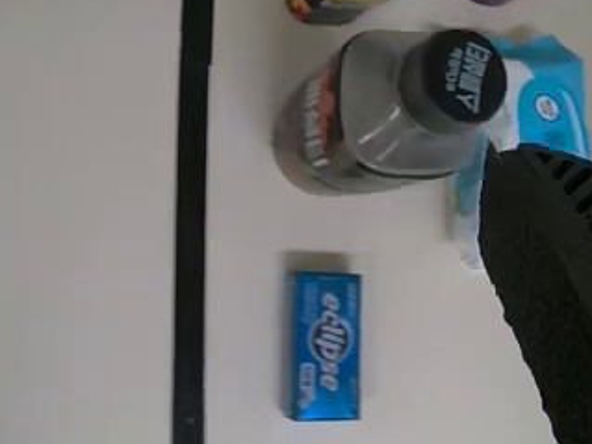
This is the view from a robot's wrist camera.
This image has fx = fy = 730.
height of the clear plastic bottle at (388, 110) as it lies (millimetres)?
172mm

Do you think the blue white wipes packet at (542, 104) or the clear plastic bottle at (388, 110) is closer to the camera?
the clear plastic bottle

